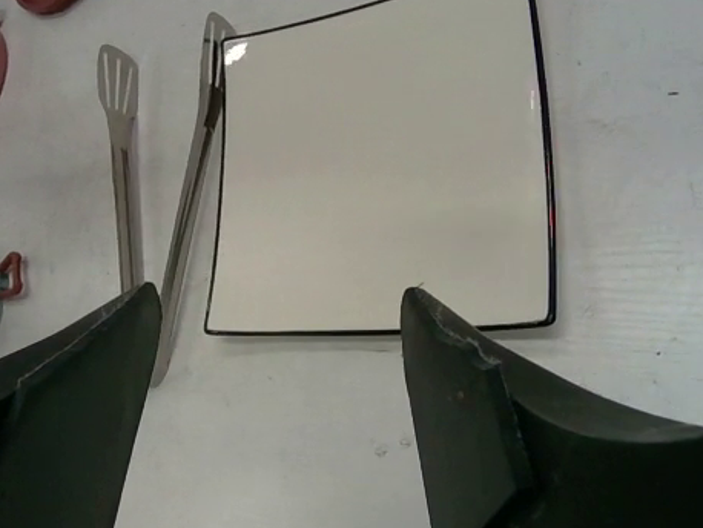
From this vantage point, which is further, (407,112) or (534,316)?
(407,112)

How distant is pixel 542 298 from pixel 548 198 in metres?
0.054

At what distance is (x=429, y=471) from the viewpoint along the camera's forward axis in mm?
125

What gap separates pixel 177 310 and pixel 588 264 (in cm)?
27.3

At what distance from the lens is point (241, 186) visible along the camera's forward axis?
40.8 cm

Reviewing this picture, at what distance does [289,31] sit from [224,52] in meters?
0.051

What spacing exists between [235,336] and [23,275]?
232 millimetres

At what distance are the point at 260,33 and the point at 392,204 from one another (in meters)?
0.169

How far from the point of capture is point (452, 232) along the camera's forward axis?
343mm

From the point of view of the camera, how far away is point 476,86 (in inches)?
13.82

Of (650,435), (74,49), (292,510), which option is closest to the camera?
(650,435)

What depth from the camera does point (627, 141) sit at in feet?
1.075

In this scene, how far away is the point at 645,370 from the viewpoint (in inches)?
12.06

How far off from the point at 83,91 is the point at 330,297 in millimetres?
323

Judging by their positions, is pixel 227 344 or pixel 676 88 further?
pixel 227 344

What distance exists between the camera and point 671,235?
0.312 metres

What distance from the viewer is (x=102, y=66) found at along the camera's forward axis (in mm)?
508

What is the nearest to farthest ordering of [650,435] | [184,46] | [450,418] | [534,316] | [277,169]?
[650,435] → [450,418] → [534,316] → [277,169] → [184,46]

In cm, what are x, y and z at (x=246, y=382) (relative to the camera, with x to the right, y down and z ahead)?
(-7.0, 7.8, 39.5)

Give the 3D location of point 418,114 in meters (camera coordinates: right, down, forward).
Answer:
(0.040, -0.091, 0.365)

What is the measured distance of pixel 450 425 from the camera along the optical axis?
0.107 m

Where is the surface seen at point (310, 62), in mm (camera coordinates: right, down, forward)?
(-28, -138, 403)

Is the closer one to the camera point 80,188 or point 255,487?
point 255,487
